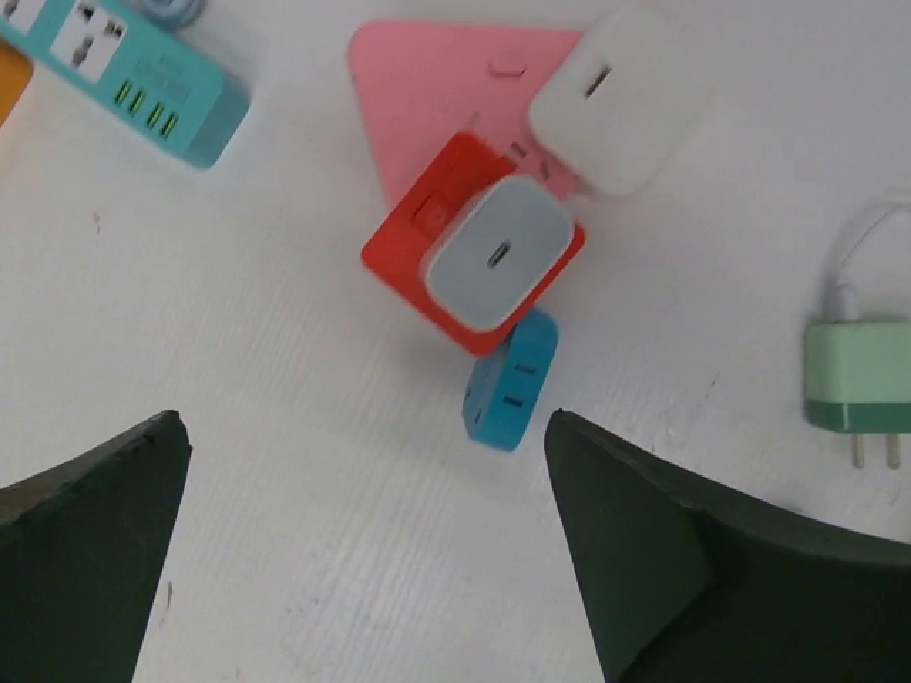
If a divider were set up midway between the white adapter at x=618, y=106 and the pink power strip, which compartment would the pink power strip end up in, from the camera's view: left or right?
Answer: Left
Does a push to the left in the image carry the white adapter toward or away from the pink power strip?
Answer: Toward
